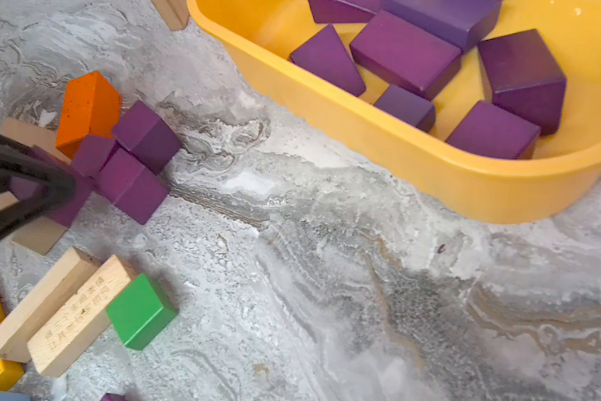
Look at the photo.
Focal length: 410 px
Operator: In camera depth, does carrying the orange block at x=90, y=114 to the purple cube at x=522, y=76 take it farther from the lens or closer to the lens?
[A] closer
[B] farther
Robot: A
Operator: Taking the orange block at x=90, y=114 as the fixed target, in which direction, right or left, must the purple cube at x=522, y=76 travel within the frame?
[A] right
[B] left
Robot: B
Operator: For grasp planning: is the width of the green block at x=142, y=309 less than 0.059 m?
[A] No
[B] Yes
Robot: B
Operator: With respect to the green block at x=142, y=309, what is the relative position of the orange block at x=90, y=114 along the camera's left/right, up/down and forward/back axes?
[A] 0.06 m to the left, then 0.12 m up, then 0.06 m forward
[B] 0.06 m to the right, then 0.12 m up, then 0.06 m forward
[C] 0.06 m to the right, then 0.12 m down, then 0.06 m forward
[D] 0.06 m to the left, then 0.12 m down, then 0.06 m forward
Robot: A
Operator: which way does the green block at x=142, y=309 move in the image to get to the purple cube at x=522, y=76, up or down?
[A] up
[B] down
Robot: A
